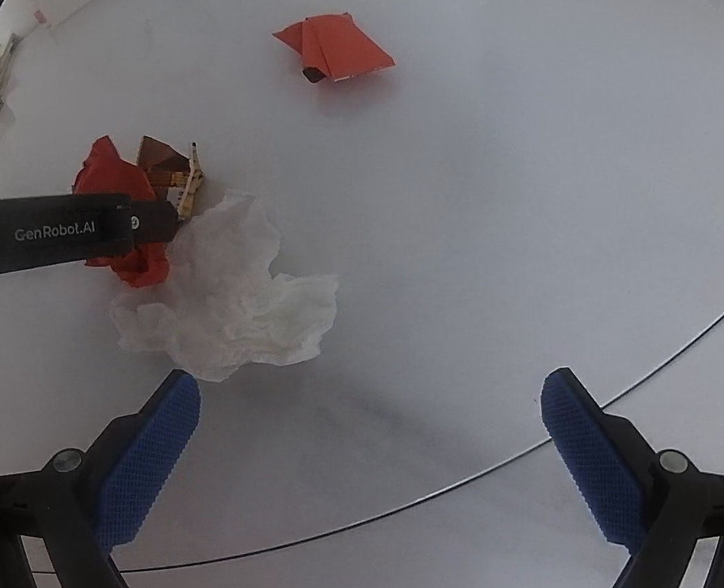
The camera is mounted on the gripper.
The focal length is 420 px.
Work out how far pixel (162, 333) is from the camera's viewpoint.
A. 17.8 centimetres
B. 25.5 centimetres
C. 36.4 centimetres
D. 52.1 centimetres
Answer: A.
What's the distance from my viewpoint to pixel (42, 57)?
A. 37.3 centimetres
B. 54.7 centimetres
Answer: A.
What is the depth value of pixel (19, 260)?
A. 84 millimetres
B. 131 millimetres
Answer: A.
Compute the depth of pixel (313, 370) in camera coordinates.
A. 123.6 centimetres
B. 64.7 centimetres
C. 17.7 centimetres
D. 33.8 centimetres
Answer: C.
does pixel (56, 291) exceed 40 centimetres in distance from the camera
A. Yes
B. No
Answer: B.
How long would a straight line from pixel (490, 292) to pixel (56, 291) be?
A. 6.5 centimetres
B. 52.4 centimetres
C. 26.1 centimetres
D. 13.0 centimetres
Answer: C.
